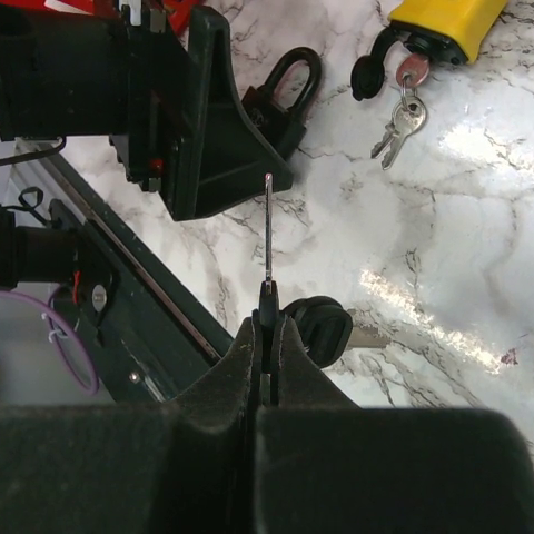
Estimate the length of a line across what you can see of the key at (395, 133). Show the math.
Real size ≈ 3.6 cm
Edges: (380, 155), (420, 100)
Size in the image = √((420 − 380)² + (155 − 100)²) = 68 px
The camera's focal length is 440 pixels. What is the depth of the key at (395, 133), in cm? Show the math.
Distance = focal length × real size / size in the image = 440 × 3.6 / 68 = 23.3 cm
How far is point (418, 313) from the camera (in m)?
0.237
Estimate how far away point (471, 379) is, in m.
0.218
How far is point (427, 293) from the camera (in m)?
0.234
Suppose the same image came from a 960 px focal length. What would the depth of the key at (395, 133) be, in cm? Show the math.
Distance = focal length × real size / size in the image = 960 × 3.6 / 68 = 50.8 cm
